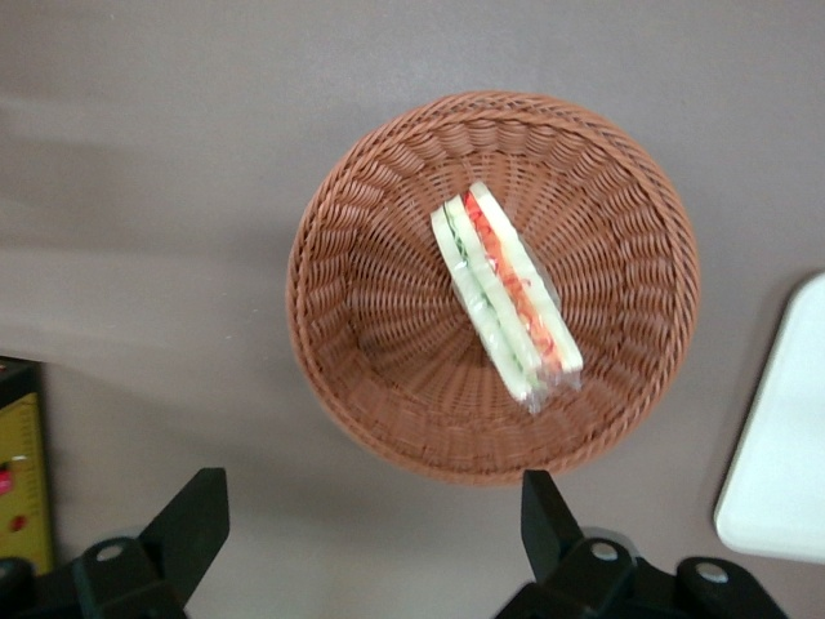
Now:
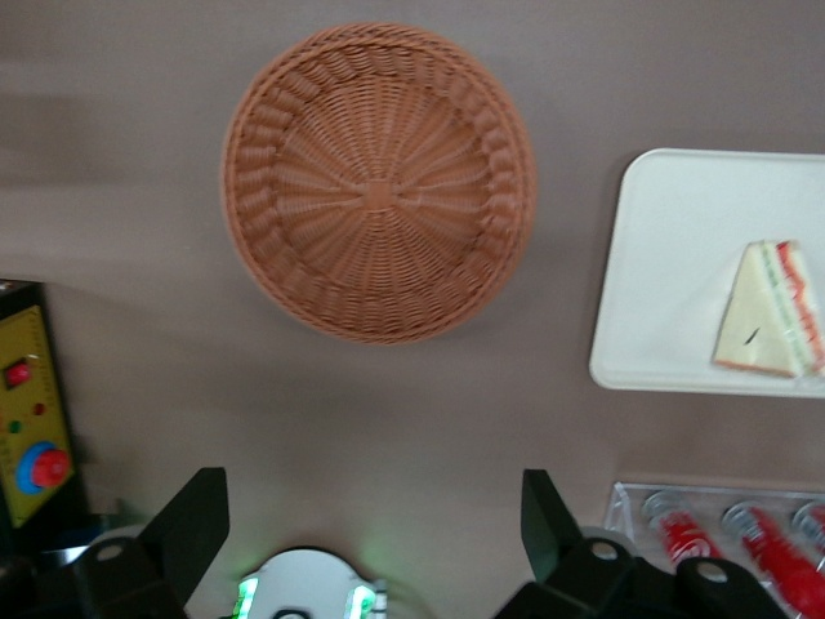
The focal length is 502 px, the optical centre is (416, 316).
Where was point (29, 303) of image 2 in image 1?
[22, 392]
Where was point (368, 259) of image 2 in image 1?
[456, 374]
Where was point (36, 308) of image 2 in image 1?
[31, 397]
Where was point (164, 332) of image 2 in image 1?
[187, 433]
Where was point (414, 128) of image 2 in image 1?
[538, 221]
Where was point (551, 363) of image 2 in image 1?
[664, 510]
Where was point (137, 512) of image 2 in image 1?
out of view
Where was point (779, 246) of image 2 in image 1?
out of view
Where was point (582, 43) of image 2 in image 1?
[761, 134]
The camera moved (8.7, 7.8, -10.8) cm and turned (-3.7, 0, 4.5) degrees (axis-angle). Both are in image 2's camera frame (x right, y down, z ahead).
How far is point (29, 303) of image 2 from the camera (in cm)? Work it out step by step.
Match in image 1: (22, 392)
Lens distortion: small
With the camera's turn undone = (22, 392) rotated by (3.7, 0, -4.5) degrees = (32, 389)
Disparity in y = 389 − 303 = 86 px
Pixels from centre = 389 − 316 = 73 px
Depth = (focal length × move down − pixels from centre × move ahead) / disparity = (502 × 7.8 − 73 × (-10.8)) / 86 = (3915.6 − (-788.4)) / 86 = 4704 / 86 = 54.7 cm
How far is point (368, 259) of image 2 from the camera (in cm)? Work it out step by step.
Match in image 1: (456, 374)
Lens distortion: small
With the camera's turn undone = (456, 374) rotated by (3.7, 0, -4.5) degrees = (459, 338)
Disparity in x = 459 − 368 = 91 px
Pixels from centre = 459 − 416 = 43 px
Depth = (focal length × move right − pixels from centre × move ahead) / disparity = (502 × 8.7 − 43 × (-10.8)) / 91 = (4367.4 − (-464.4)) / 91 = 4831.8 / 91 = 53.1 cm
